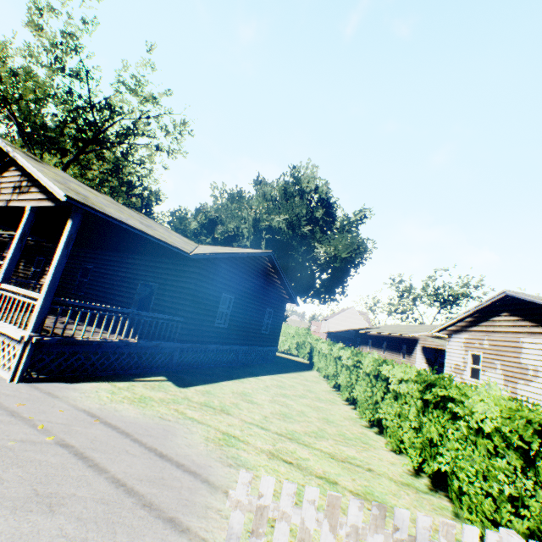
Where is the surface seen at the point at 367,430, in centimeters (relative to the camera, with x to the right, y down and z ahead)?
(305, 507, 861)

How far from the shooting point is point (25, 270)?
17328 millimetres

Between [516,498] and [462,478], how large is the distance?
923 mm

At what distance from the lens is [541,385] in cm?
1142

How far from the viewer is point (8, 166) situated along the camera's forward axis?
32.3 feet

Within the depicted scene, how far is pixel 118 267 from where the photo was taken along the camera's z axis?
13617 mm

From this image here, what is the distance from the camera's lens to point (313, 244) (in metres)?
41.4

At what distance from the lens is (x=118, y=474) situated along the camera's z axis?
3.97 meters

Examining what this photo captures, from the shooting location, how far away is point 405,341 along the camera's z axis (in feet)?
94.1

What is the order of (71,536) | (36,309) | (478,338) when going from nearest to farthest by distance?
(71,536), (36,309), (478,338)

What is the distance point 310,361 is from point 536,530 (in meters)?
19.5

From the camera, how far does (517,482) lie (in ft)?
12.5

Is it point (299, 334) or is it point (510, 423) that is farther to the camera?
point (299, 334)

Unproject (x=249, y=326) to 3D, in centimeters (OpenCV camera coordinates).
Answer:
(-125, 322, 1573)

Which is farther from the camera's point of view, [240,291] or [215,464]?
[240,291]

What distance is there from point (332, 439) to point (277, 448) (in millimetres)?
1999

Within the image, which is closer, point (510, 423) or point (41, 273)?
point (510, 423)

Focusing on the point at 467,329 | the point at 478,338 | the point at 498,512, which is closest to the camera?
the point at 498,512

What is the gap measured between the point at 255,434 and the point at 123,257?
36.3 feet

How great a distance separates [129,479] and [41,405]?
3.15m

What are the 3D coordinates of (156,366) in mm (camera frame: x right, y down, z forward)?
(-4264, 3540, 10070)

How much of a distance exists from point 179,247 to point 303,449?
284 inches

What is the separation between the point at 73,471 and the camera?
3832mm
